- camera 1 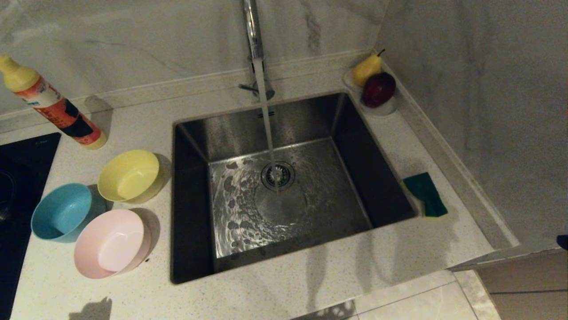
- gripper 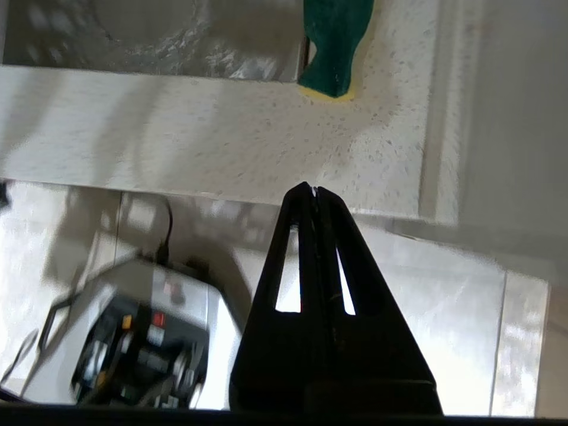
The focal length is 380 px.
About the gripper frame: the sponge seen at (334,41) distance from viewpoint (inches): 11.4
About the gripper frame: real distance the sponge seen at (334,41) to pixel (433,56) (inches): 3.2
